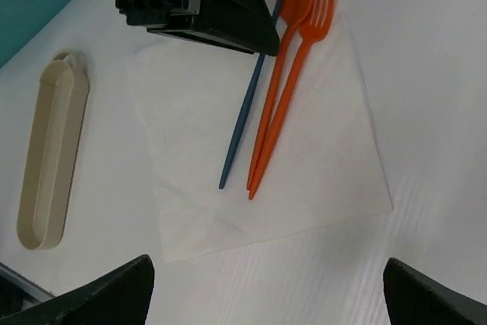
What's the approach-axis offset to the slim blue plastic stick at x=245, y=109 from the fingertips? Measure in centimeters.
18.9 centimeters
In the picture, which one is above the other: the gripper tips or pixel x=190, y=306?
The gripper tips
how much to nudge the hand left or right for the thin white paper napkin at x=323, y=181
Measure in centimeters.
Right: 3.9 centimeters
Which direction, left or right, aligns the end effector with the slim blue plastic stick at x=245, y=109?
Left
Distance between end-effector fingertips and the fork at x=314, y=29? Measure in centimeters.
21.8 centimeters
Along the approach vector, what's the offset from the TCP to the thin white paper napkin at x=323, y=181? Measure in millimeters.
129 millimeters
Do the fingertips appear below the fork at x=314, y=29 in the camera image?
Yes
